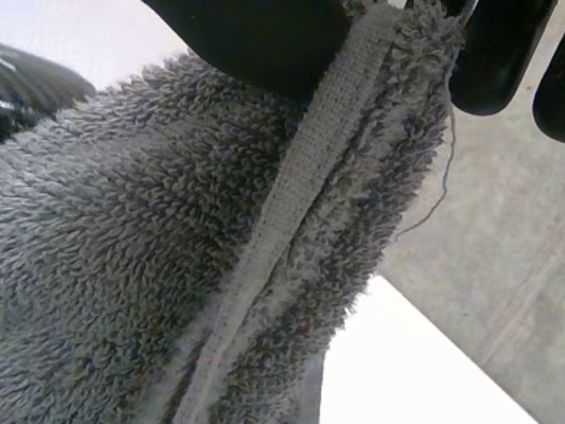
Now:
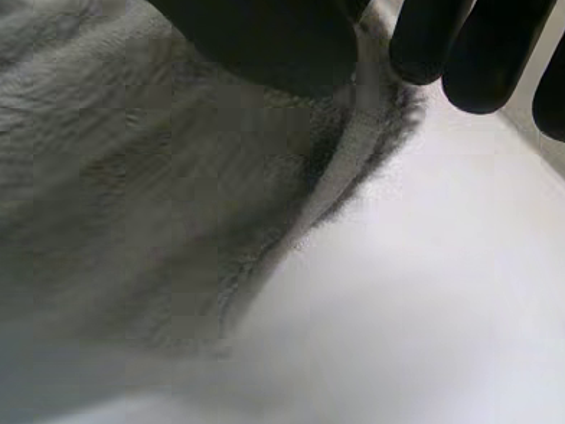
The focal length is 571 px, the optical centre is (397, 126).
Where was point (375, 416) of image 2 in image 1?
out of view
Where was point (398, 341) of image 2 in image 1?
out of view
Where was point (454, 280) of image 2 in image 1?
out of view
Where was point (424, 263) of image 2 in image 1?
out of view
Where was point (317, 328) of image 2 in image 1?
out of view
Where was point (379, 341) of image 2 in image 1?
out of view
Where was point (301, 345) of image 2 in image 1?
out of view
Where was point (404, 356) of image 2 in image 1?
out of view
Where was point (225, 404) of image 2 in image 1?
out of view
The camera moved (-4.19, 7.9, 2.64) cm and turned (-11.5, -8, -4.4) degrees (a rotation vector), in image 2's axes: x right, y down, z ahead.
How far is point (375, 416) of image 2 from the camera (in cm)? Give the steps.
Same point in image 1: out of view, so can't triangulate
Depth ≈ 27.8 cm
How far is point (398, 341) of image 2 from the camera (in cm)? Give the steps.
Same point in image 1: out of view, so can't triangulate
Depth ≈ 32.6 cm
